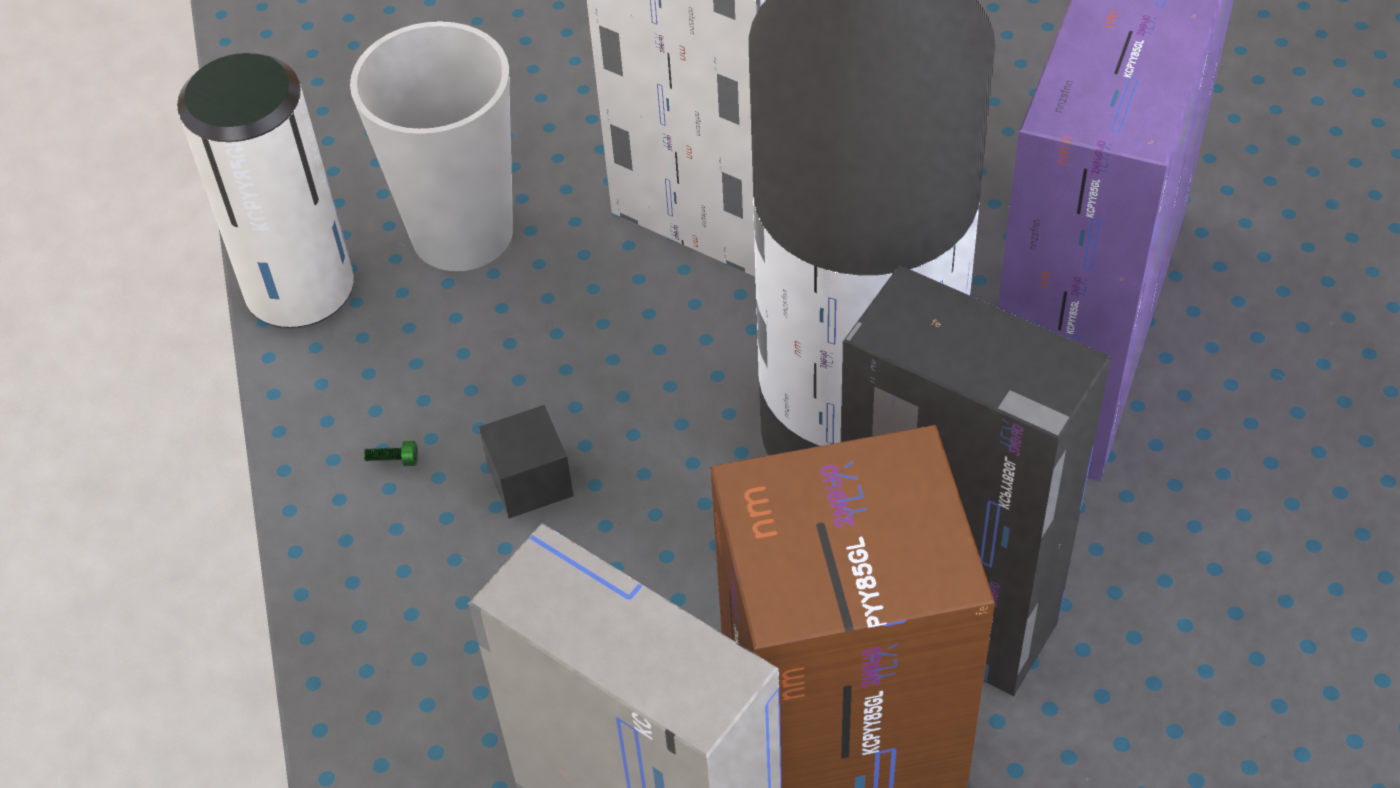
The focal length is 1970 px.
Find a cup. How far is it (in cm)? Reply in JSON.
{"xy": [450, 161], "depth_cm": 88.4}
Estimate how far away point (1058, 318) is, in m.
0.791
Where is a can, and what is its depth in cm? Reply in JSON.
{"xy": [267, 187], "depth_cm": 85.8}
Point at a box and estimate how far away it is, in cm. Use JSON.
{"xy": [992, 434], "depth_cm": 68.0}
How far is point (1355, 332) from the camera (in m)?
0.910
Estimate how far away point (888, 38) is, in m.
0.665
